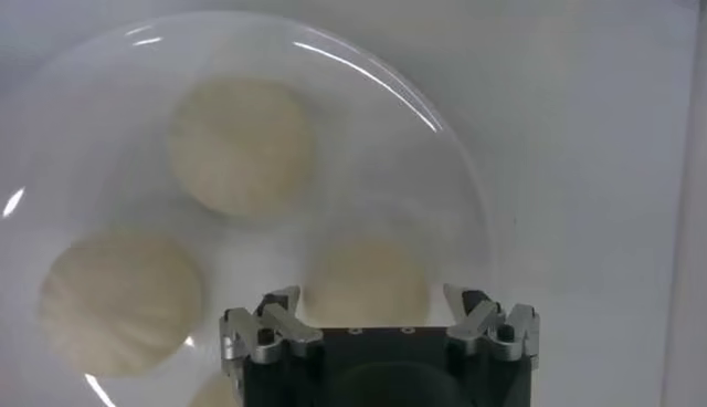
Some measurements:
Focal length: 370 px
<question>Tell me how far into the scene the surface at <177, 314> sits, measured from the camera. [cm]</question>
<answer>roughly 21.4 cm</answer>
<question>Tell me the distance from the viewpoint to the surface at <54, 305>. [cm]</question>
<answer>roughly 20.1 cm</answer>
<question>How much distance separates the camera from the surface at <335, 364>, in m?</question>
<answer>roughly 0.140 m</answer>
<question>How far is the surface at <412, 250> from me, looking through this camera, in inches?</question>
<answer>roughly 9.6 in</answer>
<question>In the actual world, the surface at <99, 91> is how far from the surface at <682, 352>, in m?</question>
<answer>roughly 0.458 m</answer>
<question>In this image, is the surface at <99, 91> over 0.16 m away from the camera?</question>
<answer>yes</answer>
